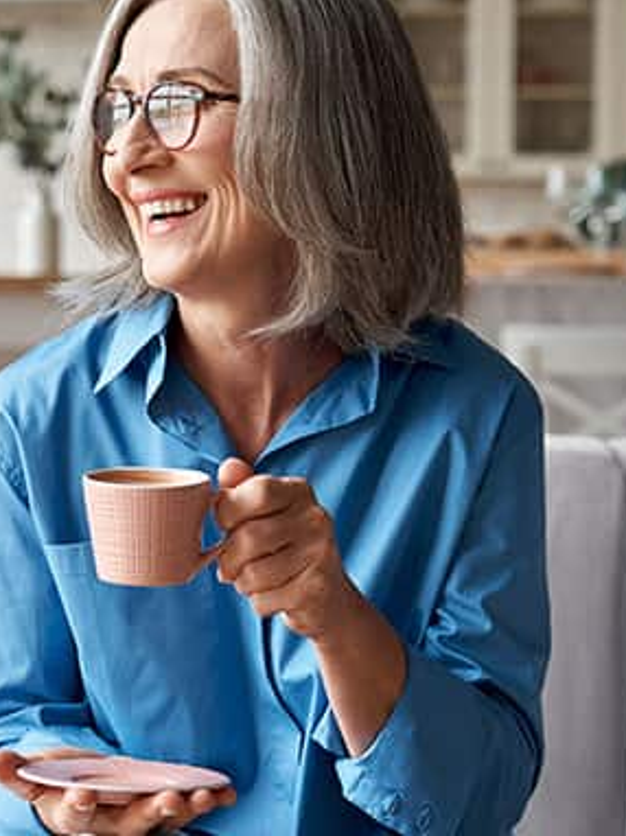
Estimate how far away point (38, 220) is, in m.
5.023
